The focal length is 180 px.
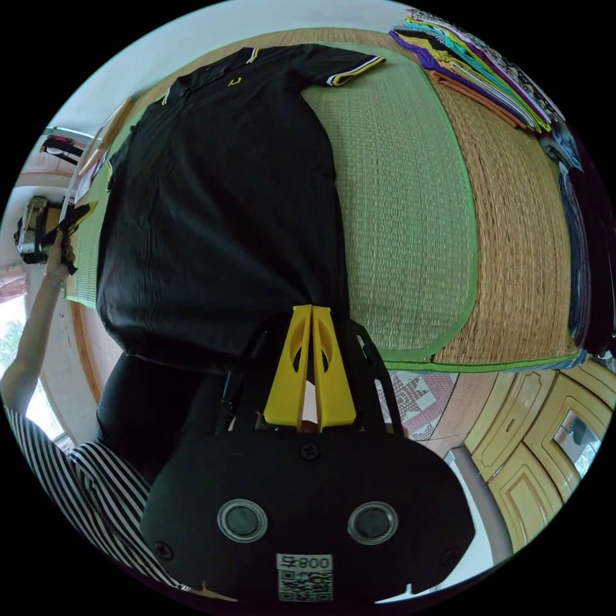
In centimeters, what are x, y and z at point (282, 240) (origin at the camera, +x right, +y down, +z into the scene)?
(-3.6, -9.1, 21.2)

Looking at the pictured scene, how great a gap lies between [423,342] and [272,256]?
0.226 m

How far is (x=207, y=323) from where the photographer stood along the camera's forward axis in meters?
0.237

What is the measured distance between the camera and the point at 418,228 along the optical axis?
0.193 meters

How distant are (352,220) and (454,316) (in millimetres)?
187

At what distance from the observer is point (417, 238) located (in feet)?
0.642

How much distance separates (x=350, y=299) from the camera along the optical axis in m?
0.218

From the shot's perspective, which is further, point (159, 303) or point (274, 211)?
point (159, 303)

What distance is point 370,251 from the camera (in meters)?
0.207

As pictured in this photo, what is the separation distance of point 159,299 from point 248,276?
7.30 inches

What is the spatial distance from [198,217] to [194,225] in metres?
0.013

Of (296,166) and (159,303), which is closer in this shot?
(296,166)

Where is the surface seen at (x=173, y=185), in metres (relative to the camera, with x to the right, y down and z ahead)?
(-0.254, -0.236, 0.221)

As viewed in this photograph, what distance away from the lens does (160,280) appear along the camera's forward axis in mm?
242

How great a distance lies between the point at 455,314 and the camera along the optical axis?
0.198 metres

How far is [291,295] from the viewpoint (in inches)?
8.45

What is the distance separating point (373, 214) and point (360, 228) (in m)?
0.026

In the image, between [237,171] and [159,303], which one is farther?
[159,303]

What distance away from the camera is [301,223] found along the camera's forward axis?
8.14 inches

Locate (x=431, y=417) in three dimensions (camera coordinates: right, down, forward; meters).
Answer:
(0.771, 0.664, 0.877)
